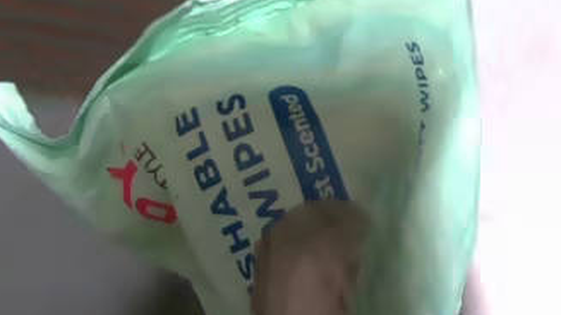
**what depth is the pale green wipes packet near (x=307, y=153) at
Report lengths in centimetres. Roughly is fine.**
I'd say 8 cm.

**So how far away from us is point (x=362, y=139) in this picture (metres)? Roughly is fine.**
0.08 m from the camera.

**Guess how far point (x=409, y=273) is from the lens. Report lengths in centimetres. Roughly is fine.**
Close to 7 cm.

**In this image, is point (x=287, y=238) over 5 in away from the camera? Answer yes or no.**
no

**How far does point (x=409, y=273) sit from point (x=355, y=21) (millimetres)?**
That's roughly 38 mm.

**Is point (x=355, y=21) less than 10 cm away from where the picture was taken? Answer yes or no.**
yes

